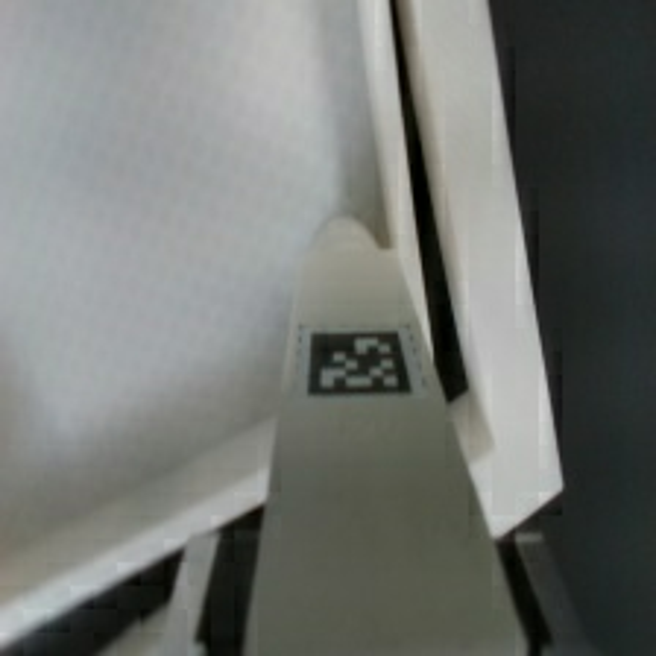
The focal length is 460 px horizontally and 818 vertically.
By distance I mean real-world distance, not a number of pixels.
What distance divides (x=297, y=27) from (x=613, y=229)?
5.06 inches

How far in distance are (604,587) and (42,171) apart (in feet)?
0.821

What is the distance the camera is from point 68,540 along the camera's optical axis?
18.5cm

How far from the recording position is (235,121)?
0.166m

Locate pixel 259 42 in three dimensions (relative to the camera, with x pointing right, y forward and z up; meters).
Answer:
(-0.026, 0.162, 0.055)

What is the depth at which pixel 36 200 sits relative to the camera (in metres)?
0.169

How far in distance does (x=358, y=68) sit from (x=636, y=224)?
0.114 metres

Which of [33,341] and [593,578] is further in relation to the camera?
[593,578]

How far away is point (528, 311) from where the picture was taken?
151 millimetres

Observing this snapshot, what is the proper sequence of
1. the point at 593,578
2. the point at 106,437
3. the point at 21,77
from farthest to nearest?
the point at 593,578
the point at 106,437
the point at 21,77

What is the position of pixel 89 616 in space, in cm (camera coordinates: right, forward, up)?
(-10.6, 20.2, -7.2)

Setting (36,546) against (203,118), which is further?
(36,546)

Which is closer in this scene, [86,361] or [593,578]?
[86,361]

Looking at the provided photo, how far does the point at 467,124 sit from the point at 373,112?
38 millimetres

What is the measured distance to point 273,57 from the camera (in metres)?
0.163

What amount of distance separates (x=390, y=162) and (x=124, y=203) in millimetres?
98

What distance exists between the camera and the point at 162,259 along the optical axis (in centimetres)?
17.4

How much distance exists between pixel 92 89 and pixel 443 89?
12.0 cm

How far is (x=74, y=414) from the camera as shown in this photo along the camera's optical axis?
18.3 centimetres

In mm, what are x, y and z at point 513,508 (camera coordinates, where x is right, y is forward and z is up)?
(64, 164, -37)

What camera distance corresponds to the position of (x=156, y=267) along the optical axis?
0.572 ft

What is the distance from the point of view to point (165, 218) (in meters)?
0.171

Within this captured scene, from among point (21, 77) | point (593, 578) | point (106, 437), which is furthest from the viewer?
point (593, 578)
